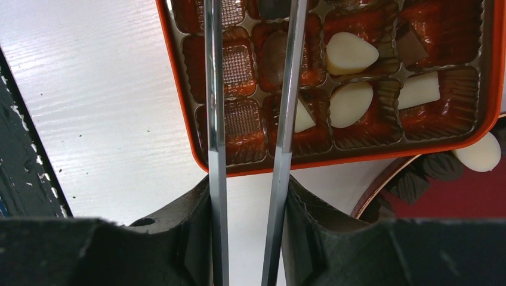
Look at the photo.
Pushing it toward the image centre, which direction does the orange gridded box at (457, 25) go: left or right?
left

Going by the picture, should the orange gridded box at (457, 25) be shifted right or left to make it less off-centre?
left

